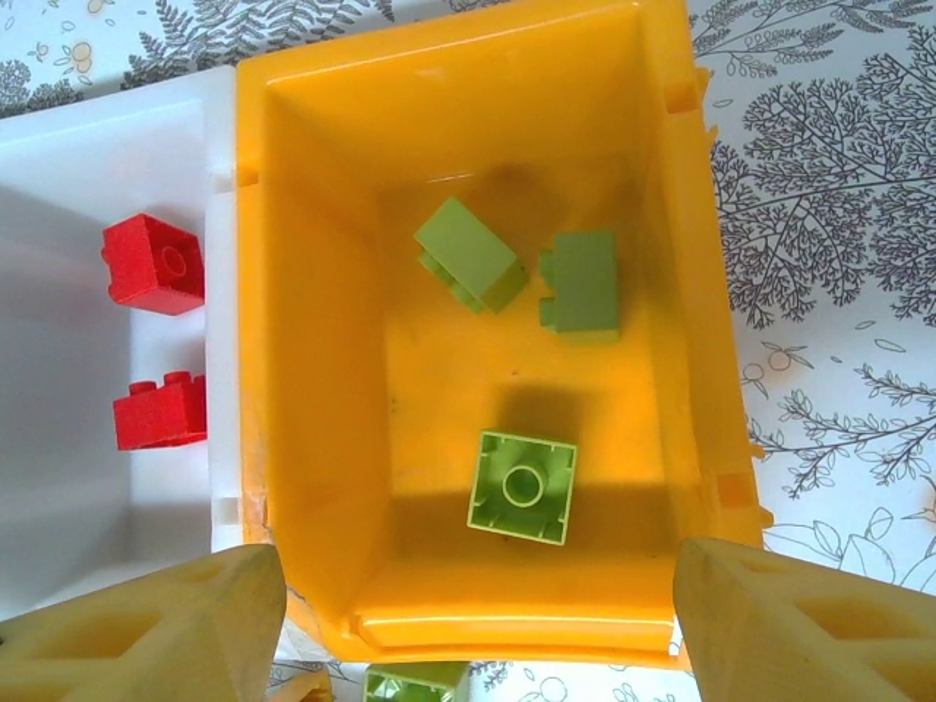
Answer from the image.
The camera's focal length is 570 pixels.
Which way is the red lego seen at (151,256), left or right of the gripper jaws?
left
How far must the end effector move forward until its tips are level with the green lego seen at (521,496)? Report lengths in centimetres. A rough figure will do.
8 centimetres
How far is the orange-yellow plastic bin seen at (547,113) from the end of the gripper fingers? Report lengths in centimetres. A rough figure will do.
14 centimetres
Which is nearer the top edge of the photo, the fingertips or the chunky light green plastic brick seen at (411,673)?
the fingertips
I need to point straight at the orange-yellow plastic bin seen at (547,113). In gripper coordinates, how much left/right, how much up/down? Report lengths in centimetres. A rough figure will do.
2 centimetres right, 6 centimetres up
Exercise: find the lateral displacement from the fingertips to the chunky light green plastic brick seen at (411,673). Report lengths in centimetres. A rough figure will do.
2 centimetres left
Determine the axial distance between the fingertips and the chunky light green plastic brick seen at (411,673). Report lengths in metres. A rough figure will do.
0.06 metres
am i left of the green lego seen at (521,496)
yes
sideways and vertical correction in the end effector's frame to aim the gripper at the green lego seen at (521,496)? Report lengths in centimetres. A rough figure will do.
2 centimetres right, 5 centimetres down
